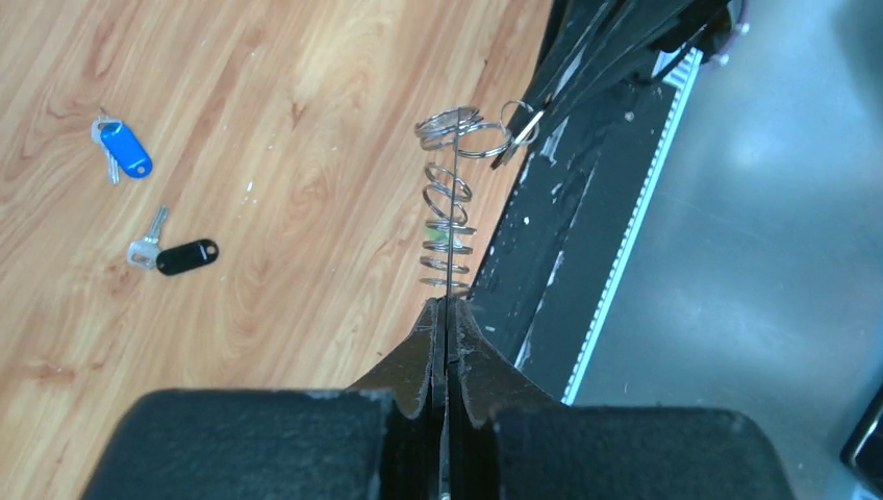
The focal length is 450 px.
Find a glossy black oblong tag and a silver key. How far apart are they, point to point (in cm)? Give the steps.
Glossy black oblong tag: pixel (192, 255), depth: about 36.8 cm
Silver key: pixel (145, 249), depth: about 36.4 cm
Gap across the image: about 3.7 cm
Depth gap = 36.8 - 36.4 = 0.4 cm
Straight-line distance = sqrt(gap across the image^2 + depth gap^2) = sqrt(3.7^2 + 0.4^2) = 3.7 cm
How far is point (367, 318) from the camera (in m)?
0.396
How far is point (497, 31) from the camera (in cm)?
42.8
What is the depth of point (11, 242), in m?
0.349
